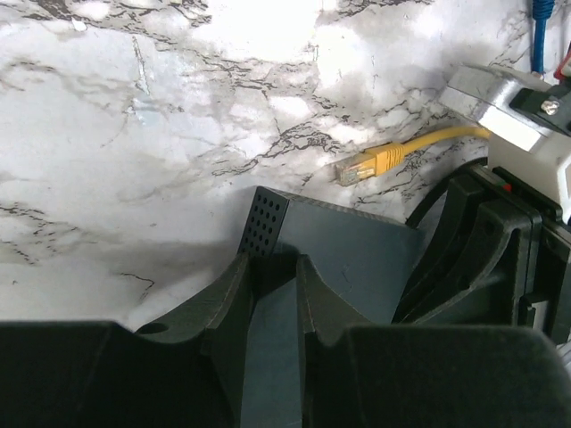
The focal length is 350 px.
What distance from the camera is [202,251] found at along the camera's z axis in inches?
5.97

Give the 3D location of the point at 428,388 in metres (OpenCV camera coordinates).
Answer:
(0.012, 0.015, 0.030)

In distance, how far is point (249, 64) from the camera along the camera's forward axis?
0.137 m

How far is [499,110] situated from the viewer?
14.7 cm

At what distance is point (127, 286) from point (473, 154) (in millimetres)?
234

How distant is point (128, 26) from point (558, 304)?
0.720ft

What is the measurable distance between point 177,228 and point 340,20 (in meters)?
0.115

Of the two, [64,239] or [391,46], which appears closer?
[64,239]

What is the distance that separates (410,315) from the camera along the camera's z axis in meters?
0.208

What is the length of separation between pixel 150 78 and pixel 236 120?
0.117 feet

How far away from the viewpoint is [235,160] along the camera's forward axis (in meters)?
0.147

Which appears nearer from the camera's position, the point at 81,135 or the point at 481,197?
the point at 81,135

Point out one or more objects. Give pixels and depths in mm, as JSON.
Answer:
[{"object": "loose yellow plug", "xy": [367, 164], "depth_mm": 185}, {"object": "switch", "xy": [357, 254], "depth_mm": 169}]

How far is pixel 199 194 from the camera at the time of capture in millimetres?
143

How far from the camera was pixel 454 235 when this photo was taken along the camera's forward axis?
0.197 m

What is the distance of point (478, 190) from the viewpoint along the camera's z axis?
187 millimetres

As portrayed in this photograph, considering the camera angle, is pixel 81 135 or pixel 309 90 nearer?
pixel 81 135

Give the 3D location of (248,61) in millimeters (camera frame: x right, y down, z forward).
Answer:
(-16, -62, 137)
